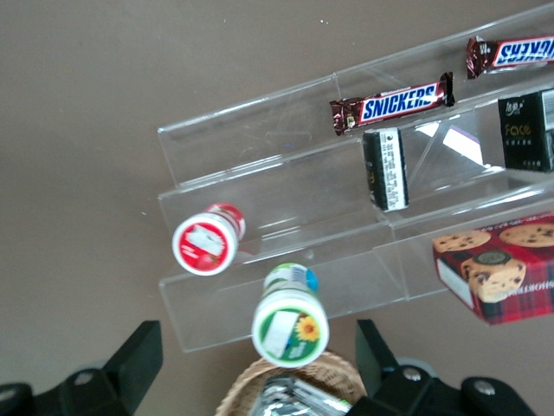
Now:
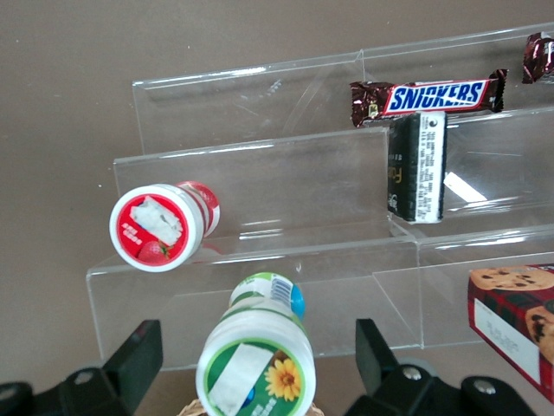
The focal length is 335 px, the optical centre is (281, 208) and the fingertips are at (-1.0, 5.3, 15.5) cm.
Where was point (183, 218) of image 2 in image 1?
[223, 236]
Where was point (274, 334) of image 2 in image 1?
[297, 302]
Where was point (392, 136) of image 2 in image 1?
[364, 146]
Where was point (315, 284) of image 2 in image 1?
[323, 265]
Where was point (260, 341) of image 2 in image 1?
[288, 308]
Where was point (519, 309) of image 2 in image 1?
[458, 263]
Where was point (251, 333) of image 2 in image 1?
[282, 304]
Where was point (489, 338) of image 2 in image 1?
[447, 285]
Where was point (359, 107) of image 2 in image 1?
[339, 119]
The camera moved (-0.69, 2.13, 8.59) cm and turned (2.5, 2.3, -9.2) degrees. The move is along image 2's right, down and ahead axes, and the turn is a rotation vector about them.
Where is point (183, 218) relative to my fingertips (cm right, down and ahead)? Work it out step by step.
Match in image 1: (223, 236)
Lens distortion: small
With the camera's turn undone = (223, 236) rotated by (-2.5, -2.3, 9.2) degrees = (204, 240)
Shift in y = 240 - 218 = 22 px
Pixels from centre = 240 - 208 = 32 px
Depth = (focal length × move down - pixels from centre × move ahead) / shift = (335 × 2.13 - 32 × 8.59) / 22 = (713.55 - 274.88) / 22 = 438.67 / 22 = 19.9 cm
Right of the camera = (x - centre x) × depth / focal length = (183 - 281) × 19.9 / 335 = -5.8 cm
Down from the camera = (y - centre y) × depth / focal length = (218 - 208) × 19.9 / 335 = 0.6 cm
From the fingertips = (right, down, depth) - fingertips = (-5.8, 0.6, 19.9) - (-1.0, 5.3, 15.5) = (-4.8, -4.7, 4.4) cm
Between the fingers? no
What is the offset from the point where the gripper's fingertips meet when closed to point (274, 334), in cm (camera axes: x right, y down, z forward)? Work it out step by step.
Match in image 1: (297, 302)
Lens distortion: small
With the camera's turn undone = (297, 302) rotated by (-2.5, -2.3, 9.2) degrees = (267, 318)
Shift in y = 318 - 334 = -16 px
Pixels from centre = 318 - 208 = 110 px
Depth = (focal length × move down - pixels from centre × move ahead) / shift = (335 × 2.13 - 110 × 8.59) / (-16) = (713.55 - 944.9) / (-16) = -231.35 / (-16) = 14.5 cm
Right of the camera = (x - centre x) × depth / focal length = (274 - 281) × 14.5 / 335 = -0.3 cm
Down from the camera = (y - centre y) × depth / focal length = (334 - 208) × 14.5 / 335 = 5.5 cm
From the fingertips = (right, down, depth) - fingertips = (-0.3, 5.5, 14.5) - (-1.0, 5.3, 15.5) = (0.7, 0.2, -1.0) cm
Between the fingers? yes
